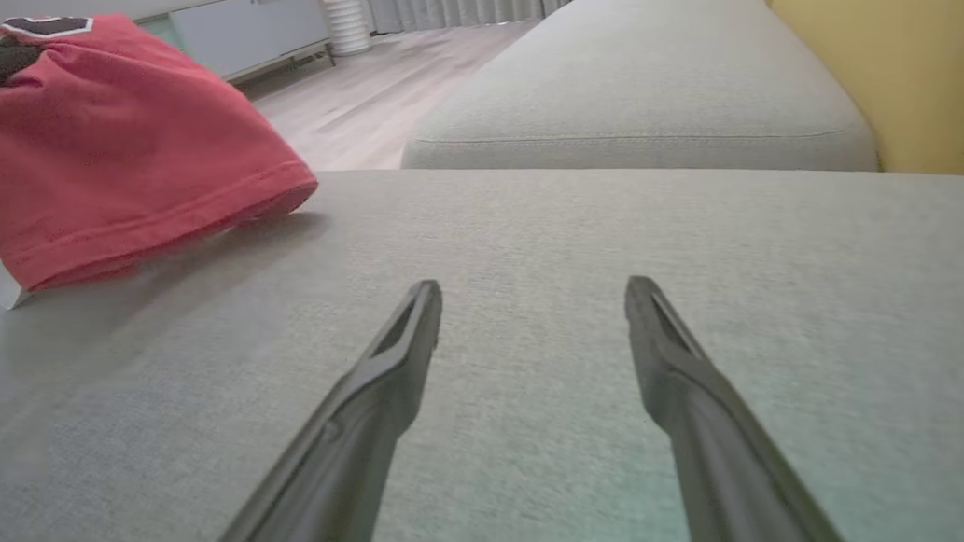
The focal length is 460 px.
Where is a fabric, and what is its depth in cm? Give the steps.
Position in the image: (126, 157)
Endpoints: (82, 18), (167, 249)
Span in the image = sqrt((167 - 82)**2 + (249 - 18)**2) = 246 px
Real span ~ 13.9 cm
Depth = focal length * real span / span in the image = 460 * 13.9 / 246 = 26.0 cm
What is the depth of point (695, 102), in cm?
50.0
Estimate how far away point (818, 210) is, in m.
0.250
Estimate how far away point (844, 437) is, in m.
0.139
